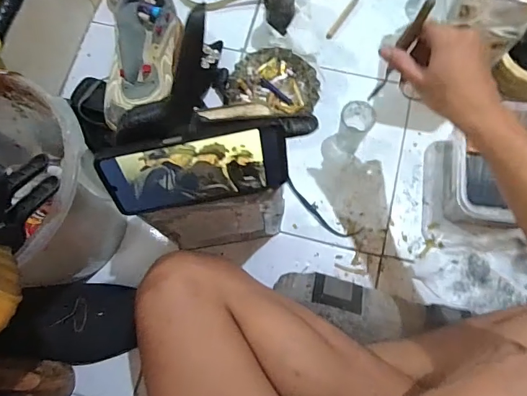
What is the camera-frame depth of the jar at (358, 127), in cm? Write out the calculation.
Edge pixels: (368, 102), (337, 146)
Actual size across the view ≈ 8.3 cm
Size in the image = √((368 - 337)² + (146 - 102)²) = 54 px
Focal length ≈ 410 px
Distance = focal length · actual size / size in the image = 410 · 8.3 / 54 = 63.0 cm
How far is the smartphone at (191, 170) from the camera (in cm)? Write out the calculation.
Edge pixels: (103, 185), (286, 151)
Actual size across the view ≈ 17.3 cm
Size in the image = √((286 - 103)² + (185 - 151)²) = 186 px
Distance = focal length · actual size / size in the image = 410 · 17.3 / 186 = 38.1 cm
